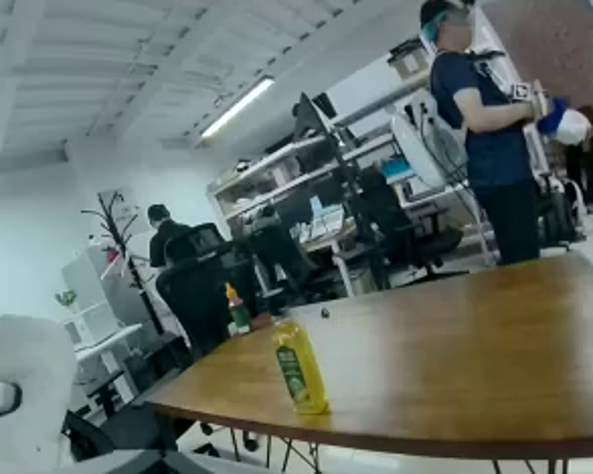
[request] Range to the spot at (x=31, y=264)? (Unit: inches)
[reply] 86.4 in.
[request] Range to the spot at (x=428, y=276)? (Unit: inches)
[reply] 110.8 in.
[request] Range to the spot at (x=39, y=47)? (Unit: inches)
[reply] 65.2 in.
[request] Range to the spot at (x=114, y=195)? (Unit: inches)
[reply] 120.6 in.
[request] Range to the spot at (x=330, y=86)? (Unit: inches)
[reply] 182.9 in.
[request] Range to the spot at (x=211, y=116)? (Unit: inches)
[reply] 177.2 in.
